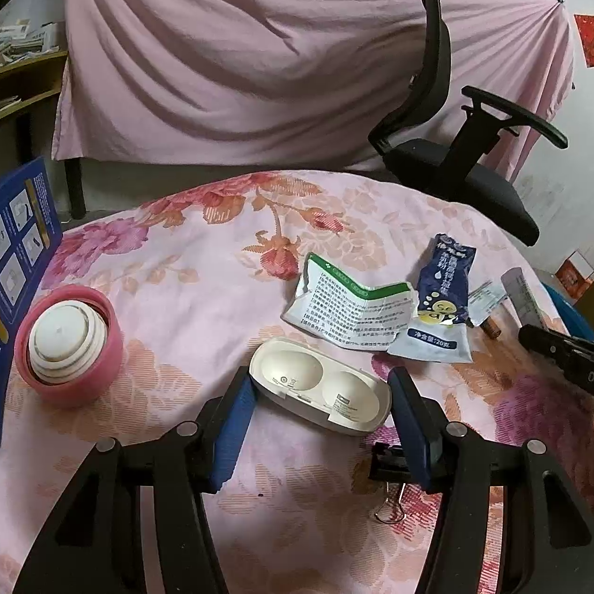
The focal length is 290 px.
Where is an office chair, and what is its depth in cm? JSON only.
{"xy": [459, 170], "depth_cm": 48.7}
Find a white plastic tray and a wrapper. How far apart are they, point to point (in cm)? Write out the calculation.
White plastic tray: pixel (318, 387), depth ≈ 11.0 cm
Wrapper: pixel (356, 307), depth ≈ 16.5 cm
Difference in the image plane ≈ 3.7 cm
Depth difference = 16.5 - 11.0 = 5.5 cm
Total distance = sqrt(difference in the image plane^2 + depth difference^2) = sqrt(3.7^2 + 5.5^2) = 6.6 cm
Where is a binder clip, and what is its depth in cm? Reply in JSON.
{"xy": [389, 467], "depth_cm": 9.5}
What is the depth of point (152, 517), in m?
0.07
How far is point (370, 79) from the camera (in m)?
0.73
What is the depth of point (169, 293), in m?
0.14
